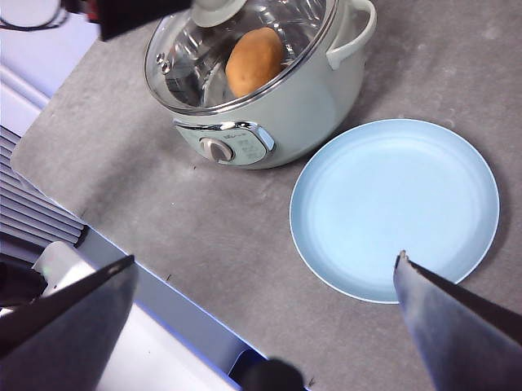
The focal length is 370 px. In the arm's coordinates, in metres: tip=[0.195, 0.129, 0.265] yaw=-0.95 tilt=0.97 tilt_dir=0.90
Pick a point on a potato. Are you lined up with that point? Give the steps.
Potato: pixel (254, 60)
Spot straight below the gripper: (367, 357)
Offset right in the picture ≈ -0.073 m
Offset up in the picture ≈ 0.309 m
Picture right, in the arm's axes = (cos(yaw), sin(yaw)) = (cos(-0.95), sin(-0.95)) = (0.582, -0.813)
Picture up, in the arm's axes = (-sin(yaw), cos(yaw)) = (0.813, 0.582)
Move = offset right × picture right + offset up × picture up = -0.073 × (0.582, -0.813) + 0.309 × (0.813, 0.582) = (0.209, 0.239) m
New position = tip + move = (0.195, 0.129) + (0.209, 0.239) = (0.404, 0.368) m
Distance to move = √(0.209² + 0.239²) = 0.317 m
Lined up (within 0.02 m)? 0.317 ≥ 0.02, so no
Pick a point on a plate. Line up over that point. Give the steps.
Plate: pixel (394, 185)
Spot straight below the gripper: (367, 357)
Offset right in the picture ≈ 0.053 m
Offset up in the picture ≈ 0.165 m
Picture right, in the arm's axes = (cos(yaw), sin(yaw)) = (cos(-0.95), sin(-0.95)) = (0.582, -0.813)
Picture up, in the arm's axes = (-sin(yaw), cos(yaw)) = (0.813, 0.582)
Move = offset right × picture right + offset up × picture up = 0.053 × (0.582, -0.813) + 0.165 × (0.813, 0.582) = (0.165, 0.053) m
New position = tip + move = (0.195, 0.129) + (0.165, 0.053) = (0.360, 0.182) m
Distance to move = √(0.165² + 0.053²) = 0.173 m
Lined up before the move (within 0.02 m)? 0.173 ≥ 0.02, so no
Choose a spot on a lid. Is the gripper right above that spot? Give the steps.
Lid: pixel (188, 54)
Spot straight below the gripper: (367, 357)
Offset right in the picture ≈ -0.162 m
Offset up in the picture ≈ 0.347 m
Picture right, in the arm's axes = (cos(yaw), sin(yaw)) = (cos(-0.95), sin(-0.95)) = (0.582, -0.813)
Picture up, in the arm's axes = (-sin(yaw), cos(yaw)) = (0.813, 0.582)
Move = offset right × picture right + offset up × picture up = -0.162 × (0.582, -0.813) + 0.347 × (0.813, 0.582) = (0.188, 0.334) m
New position = tip + move = (0.195, 0.129) + (0.188, 0.334) = (0.383, 0.463) m
Distance to move = √(0.188² + 0.334²) = 0.383 m
Lined up (within 0.02 m)? 0.383 ≥ 0.02, so no
